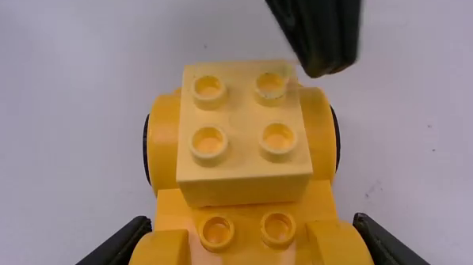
Q: what correction lines the end effector up with the yellow block near [242, 150]? horizontal and vertical
(Unit: m)
A: Left: 0.002 meters, up: 0.033 meters.
